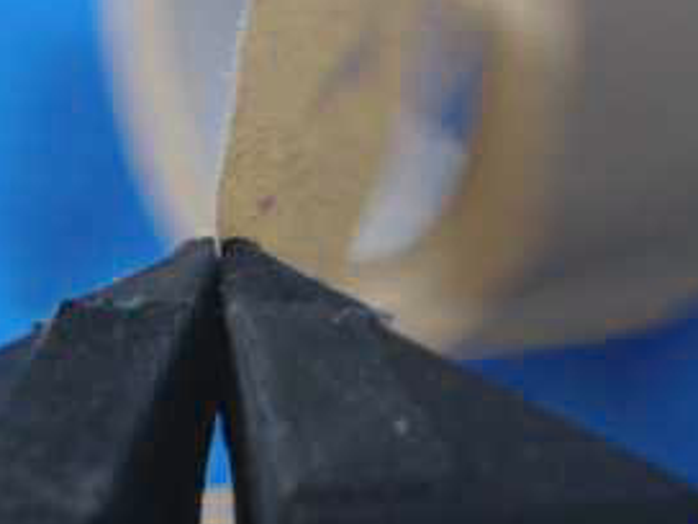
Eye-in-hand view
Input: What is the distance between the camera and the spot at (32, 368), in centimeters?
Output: 10.0 centimeters
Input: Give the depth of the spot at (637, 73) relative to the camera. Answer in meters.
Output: 0.204 meters
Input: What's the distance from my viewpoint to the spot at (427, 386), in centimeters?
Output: 9.9 centimeters
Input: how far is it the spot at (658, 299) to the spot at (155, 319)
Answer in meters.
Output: 0.130 meters
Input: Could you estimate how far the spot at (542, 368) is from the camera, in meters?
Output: 0.264 meters
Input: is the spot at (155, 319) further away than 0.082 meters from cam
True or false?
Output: true
